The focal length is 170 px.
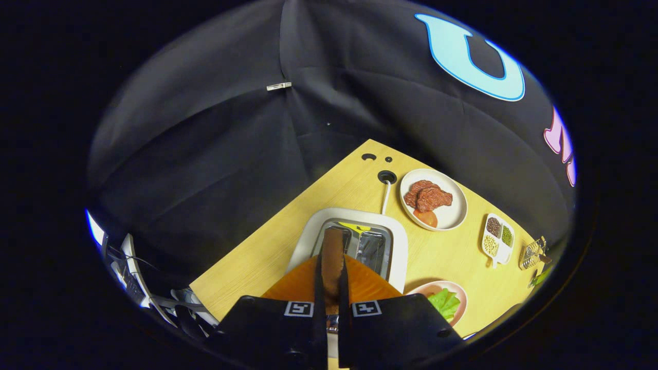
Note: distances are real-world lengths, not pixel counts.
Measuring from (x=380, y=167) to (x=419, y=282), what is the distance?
37.7 centimetres

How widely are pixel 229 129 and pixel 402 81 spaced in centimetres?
59.7

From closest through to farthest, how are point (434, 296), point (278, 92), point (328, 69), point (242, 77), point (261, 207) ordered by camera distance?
point (434, 296)
point (242, 77)
point (328, 69)
point (278, 92)
point (261, 207)

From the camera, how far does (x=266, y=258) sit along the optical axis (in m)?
0.316

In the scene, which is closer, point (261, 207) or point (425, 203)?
point (425, 203)

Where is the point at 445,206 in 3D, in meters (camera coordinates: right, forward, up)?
(0.300, 0.382, -0.045)

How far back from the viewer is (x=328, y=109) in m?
0.619

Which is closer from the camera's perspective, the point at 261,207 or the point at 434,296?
the point at 434,296

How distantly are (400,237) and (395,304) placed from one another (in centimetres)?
12.3

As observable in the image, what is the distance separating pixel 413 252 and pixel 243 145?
2.227ft

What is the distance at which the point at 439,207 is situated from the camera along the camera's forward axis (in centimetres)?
38.0

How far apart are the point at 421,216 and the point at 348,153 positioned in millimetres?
512

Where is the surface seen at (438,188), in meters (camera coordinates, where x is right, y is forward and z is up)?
(0.286, 0.397, 0.011)

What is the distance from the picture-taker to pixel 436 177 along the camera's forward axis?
1.412ft

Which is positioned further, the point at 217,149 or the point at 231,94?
the point at 217,149

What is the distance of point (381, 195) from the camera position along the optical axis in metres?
0.422

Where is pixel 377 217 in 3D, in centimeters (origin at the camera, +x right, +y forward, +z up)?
(5.2, 19.4, -3.5)

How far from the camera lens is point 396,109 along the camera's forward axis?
0.452 meters

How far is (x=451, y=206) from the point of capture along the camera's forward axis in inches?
14.93

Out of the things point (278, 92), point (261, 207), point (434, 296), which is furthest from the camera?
point (261, 207)

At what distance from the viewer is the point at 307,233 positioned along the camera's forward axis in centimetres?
18.3

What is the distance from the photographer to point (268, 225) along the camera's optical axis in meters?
0.376

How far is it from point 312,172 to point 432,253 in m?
0.718
